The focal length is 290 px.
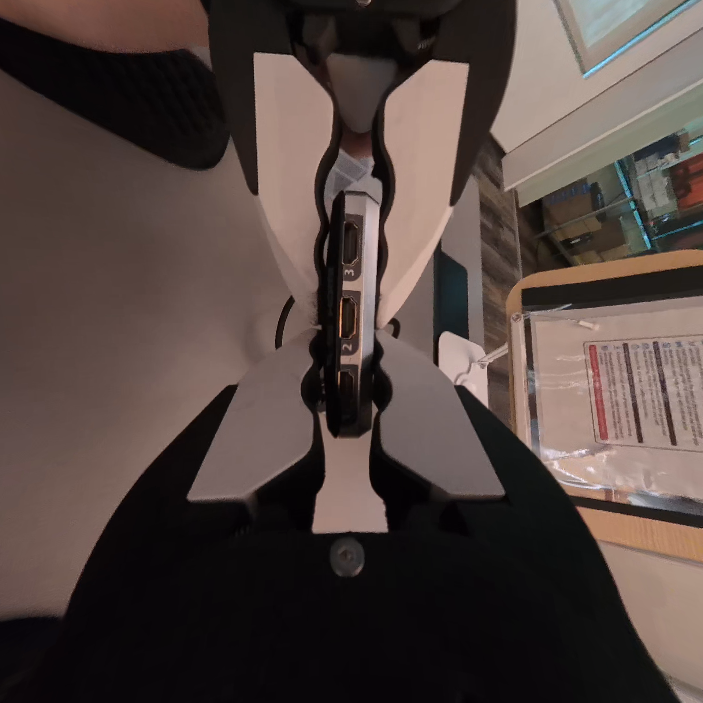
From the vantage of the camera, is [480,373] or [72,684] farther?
[480,373]

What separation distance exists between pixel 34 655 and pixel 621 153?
157.07 inches

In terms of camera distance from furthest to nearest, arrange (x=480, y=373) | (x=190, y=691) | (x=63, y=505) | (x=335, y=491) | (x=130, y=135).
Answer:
(x=480, y=373)
(x=335, y=491)
(x=130, y=135)
(x=63, y=505)
(x=190, y=691)

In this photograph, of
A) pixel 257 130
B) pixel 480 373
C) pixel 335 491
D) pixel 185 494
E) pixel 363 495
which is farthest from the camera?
pixel 480 373

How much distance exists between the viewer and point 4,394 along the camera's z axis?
20.0cm

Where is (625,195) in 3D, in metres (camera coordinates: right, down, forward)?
(2.679, -1.525, 2.887)

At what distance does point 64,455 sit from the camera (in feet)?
0.702

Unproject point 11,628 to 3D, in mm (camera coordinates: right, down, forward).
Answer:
(-210, 171, 182)

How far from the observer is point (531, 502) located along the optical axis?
6.2 cm

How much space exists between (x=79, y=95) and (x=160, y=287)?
0.159 meters

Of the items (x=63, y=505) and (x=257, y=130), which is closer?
(x=257, y=130)

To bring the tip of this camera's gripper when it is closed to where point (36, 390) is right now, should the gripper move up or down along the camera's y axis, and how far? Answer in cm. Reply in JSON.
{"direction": "down", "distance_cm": 3.5}

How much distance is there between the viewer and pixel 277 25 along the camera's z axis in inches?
3.57

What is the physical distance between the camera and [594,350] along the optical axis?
376 mm

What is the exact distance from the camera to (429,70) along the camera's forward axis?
0.307ft

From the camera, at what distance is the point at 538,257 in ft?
10.843

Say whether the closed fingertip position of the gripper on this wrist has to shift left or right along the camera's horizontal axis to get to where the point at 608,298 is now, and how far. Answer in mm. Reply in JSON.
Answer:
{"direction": "right", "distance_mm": 336}

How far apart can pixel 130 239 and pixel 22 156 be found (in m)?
0.082

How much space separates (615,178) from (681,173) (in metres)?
0.483

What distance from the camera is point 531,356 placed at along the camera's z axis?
40.6cm

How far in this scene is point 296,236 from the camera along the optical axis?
11.1 centimetres

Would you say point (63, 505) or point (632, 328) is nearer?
point (63, 505)

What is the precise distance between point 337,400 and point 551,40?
343.2 cm

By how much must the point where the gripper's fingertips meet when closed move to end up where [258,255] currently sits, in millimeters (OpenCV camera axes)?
(-104, -102, 190)

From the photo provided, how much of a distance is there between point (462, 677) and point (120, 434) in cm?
28.1

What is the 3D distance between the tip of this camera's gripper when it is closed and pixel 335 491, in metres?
0.271

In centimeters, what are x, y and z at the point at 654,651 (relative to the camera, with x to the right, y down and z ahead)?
(265.6, 262.7, 258.2)
